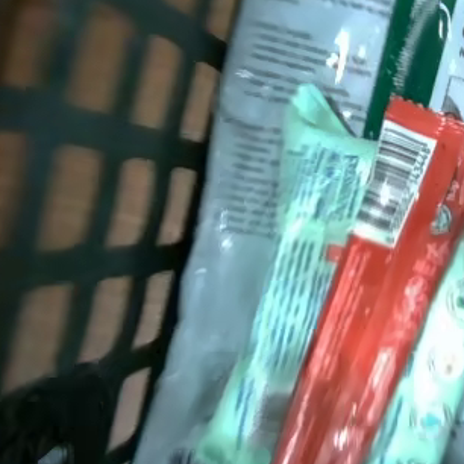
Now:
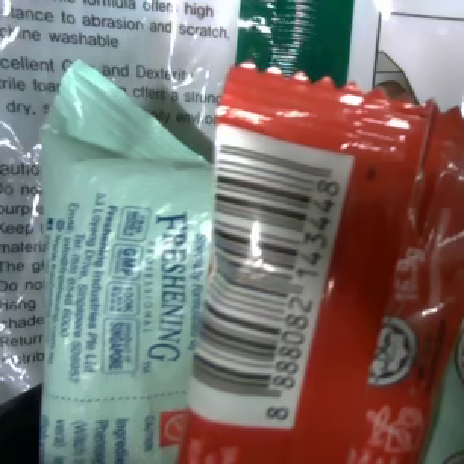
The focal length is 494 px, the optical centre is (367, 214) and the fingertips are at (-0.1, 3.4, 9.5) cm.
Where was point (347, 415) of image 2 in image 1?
[418, 243]
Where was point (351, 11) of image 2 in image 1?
[436, 73]
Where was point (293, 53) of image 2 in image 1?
[402, 90]
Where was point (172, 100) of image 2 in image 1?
[335, 104]
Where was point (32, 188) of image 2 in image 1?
[261, 138]
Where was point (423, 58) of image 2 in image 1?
out of view
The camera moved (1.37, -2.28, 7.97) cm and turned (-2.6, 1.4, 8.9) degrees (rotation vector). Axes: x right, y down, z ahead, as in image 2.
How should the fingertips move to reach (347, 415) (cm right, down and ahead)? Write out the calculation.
In image 1: (418, 243)
Lens distortion: small
Without the rotation = (418, 243) rotated by (2.6, -1.4, -8.9) degrees = (408, 213)
Shift in y = 213 - 415 = -202 px
Pixels from centre = 213 - 214 = -1 px
Depth = (focal length · move down - pixels from centre · move ahead) / shift = (494 · (-2.28) - (-1) · 7.97) / (-202) = (-1126.32 - (-7.97)) / (-202) = -1118.35 / (-202) = 5.5 cm
Right of the camera = (x - centre x) · depth / focal length = (347 - 367) · 5.5 / 494 = -0.2 cm
Down from the camera = (y - centre y) · depth / focal length = (415 - 214) · 5.5 / 494 = 2.2 cm
From the fingertips = (right, down, depth) - fingertips = (-0.2, 2.2, 5.5) - (-0.1, 3.4, 9.5) = (-0.1, -1.2, -4.0) cm
Between the fingers? no
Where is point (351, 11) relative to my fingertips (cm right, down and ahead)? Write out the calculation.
In image 1: (436, 73)
Lens distortion: small
Without the rotation = (436, 73) rotated by (2.6, -1.4, -8.9) degrees = (400, 41)
Shift in x = 400 - 351 = 49 px
Pixels from centre = 400 - 367 = 33 px
Depth = (focal length · move right - pixels from centre · move ahead) / shift = (494 · 1.37 - 33 · 7.97) / 49 = (676.78 - 263.01) / 49 = 413.77 / 49 = 8.4 cm
Right of the camera = (x - centre x) · depth / focal length = (351 - 367) · 8.4 / 494 = -0.3 cm
Down from the camera = (y - centre y) · depth / focal length = (11 - 214) · 8.4 / 494 = -3.5 cm
From the fingertips = (right, down, depth) - fingertips = (-0.3, -3.5, 8.4) - (-0.1, 3.4, 9.5) = (-0.2, -6.9, -1.1) cm
Between the fingers? no
